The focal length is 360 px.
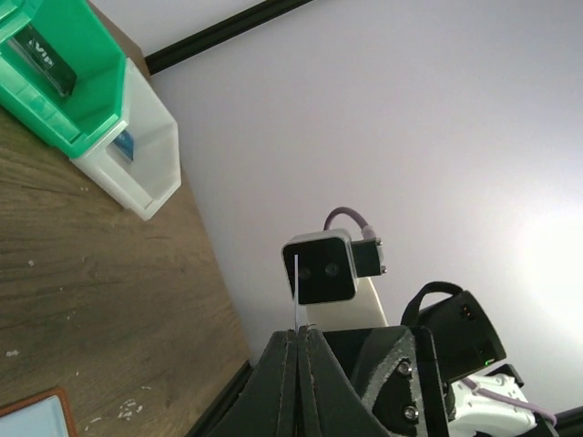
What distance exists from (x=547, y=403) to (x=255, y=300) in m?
0.610

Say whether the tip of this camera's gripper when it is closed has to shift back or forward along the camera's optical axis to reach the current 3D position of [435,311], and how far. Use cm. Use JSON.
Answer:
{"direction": "forward", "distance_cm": 18.3}

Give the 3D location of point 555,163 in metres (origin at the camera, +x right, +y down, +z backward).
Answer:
(0.523, -0.117, -0.709)

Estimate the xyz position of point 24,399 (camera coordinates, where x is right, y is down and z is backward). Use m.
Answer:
(-0.195, 0.128, -0.254)

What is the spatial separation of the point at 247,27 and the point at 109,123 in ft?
1.807

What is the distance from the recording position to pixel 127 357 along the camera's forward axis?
1.221 feet

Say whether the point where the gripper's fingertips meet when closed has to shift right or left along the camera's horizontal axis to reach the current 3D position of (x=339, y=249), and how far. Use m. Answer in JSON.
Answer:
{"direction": "right", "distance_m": 0.026}

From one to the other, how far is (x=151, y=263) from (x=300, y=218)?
359mm

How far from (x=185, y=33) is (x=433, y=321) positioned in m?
0.804

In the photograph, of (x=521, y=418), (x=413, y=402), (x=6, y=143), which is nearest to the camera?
(x=413, y=402)

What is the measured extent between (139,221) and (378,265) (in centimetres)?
39.0

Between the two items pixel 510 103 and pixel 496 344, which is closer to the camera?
pixel 496 344

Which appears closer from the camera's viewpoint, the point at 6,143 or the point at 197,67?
the point at 6,143

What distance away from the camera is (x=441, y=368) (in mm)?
264

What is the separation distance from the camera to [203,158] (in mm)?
807

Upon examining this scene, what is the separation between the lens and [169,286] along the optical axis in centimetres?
51.5

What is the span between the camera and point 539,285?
69.7 cm

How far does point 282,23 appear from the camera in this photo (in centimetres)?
81.0

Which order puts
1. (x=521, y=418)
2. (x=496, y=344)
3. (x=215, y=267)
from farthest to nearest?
1. (x=215, y=267)
2. (x=521, y=418)
3. (x=496, y=344)

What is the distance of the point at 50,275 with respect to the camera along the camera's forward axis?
31.8 cm

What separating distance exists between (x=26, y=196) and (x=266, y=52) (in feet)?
2.073

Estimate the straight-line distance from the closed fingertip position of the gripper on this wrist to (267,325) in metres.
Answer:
0.700

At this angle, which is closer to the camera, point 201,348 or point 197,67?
point 201,348

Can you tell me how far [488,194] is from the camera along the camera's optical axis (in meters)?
0.722

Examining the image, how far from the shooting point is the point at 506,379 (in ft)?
1.419

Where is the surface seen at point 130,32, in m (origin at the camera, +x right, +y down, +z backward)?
(-0.341, -0.393, -0.732)

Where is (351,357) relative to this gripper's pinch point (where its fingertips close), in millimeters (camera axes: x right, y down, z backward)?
(31, 42, -106)
